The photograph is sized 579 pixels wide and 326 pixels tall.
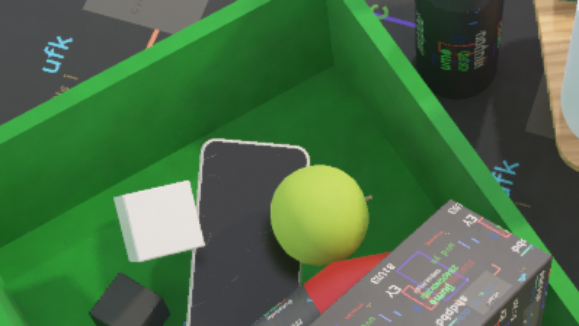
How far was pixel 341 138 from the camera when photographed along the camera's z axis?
0.974 meters

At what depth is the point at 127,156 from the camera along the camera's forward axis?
37.44 inches

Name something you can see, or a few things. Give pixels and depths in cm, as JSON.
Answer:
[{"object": "phone", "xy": [237, 242], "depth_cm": 87.9}]

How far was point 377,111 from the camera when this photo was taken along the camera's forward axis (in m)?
0.953

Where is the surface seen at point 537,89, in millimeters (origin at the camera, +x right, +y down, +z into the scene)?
(180, -54, 981)

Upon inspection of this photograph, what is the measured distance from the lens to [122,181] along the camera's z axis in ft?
3.195

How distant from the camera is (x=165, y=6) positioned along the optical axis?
1040 mm

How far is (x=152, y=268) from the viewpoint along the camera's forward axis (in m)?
0.942

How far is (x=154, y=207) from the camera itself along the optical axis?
83.5 centimetres

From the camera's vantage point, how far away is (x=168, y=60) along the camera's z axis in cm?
88.4

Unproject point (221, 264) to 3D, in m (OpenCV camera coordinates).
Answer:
(-0.043, 0.065, 0.875)
